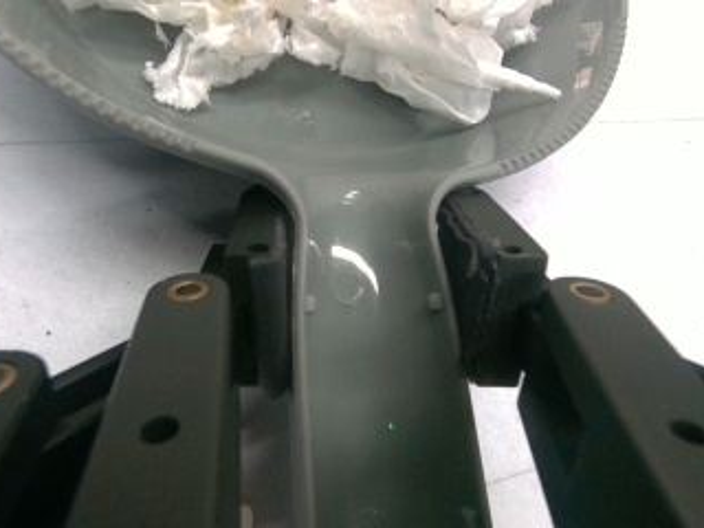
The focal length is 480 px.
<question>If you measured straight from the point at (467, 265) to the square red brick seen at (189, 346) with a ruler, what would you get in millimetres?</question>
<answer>I can't spot any square red brick.</answer>
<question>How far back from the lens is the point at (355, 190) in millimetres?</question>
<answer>I'd estimate 91 millimeters.</answer>
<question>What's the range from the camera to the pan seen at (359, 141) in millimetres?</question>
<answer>Maybe 110 millimeters.</answer>
